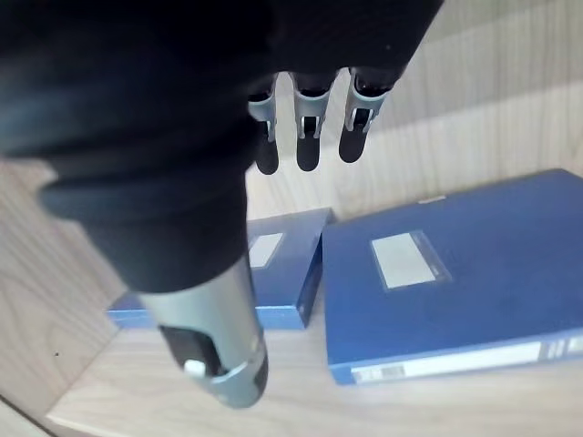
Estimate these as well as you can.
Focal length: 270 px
The picture puts pixel (32, 268) at a depth of 13 inches.
The picture puts pixel (451, 107) at a depth of 13 inches.
The picture puts pixel (365, 316) at a depth of 9 inches.
The picture puts pixel (15, 356) at a depth of 12 inches.
The picture puts pixel (168, 390) at a depth of 12 inches.
The picture puts pixel (254, 188) at a depth of 18 inches.
